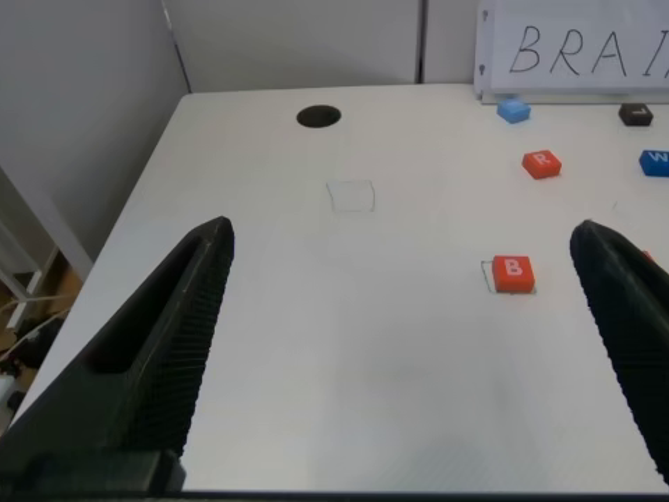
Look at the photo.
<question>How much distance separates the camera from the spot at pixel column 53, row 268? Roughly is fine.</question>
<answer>Approx. 1.37 metres.</answer>
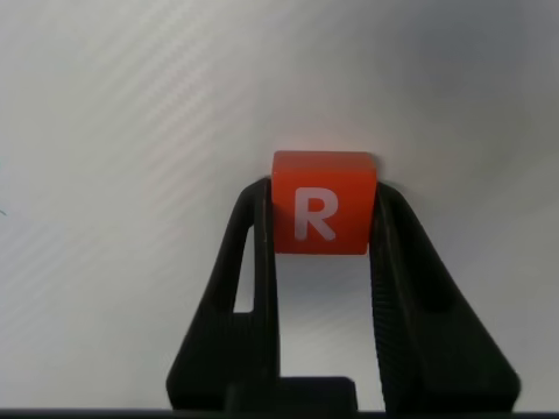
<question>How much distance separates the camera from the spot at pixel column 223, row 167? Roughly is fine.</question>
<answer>Approx. 0.12 metres.</answer>
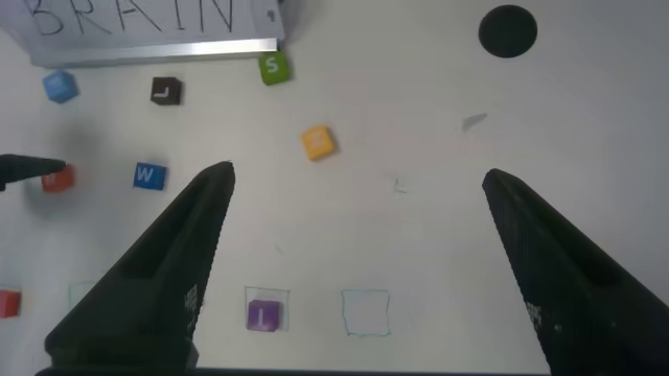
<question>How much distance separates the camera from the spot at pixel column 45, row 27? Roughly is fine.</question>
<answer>Approx. 0.40 metres.</answer>
